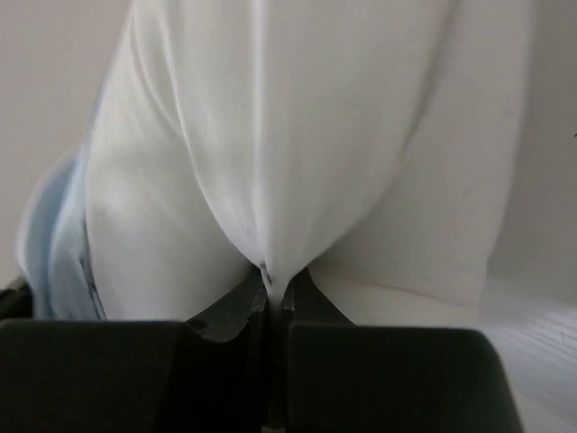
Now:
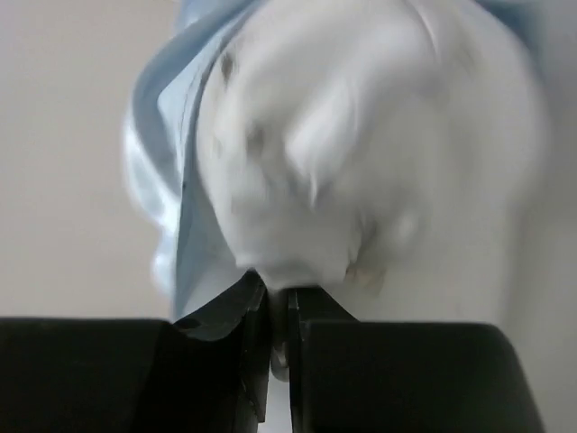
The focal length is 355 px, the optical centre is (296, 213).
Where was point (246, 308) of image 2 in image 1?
on the gripper
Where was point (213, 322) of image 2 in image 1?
on the gripper
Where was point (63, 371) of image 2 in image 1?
on the gripper
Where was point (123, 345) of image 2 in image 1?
on the gripper
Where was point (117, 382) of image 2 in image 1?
on the gripper
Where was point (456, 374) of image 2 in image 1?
on the gripper
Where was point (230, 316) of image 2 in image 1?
on the gripper
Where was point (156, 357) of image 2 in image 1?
on the gripper
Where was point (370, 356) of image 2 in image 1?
on the gripper
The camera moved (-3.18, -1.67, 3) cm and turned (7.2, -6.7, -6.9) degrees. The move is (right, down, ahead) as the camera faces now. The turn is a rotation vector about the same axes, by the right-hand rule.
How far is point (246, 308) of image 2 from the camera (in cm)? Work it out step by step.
Same point in image 1: it moves with the camera, so can't triangulate
Estimated depth: about 8.6 cm
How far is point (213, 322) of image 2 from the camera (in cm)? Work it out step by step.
Same point in image 1: it moves with the camera, so can't triangulate
Estimated depth: about 7.6 cm
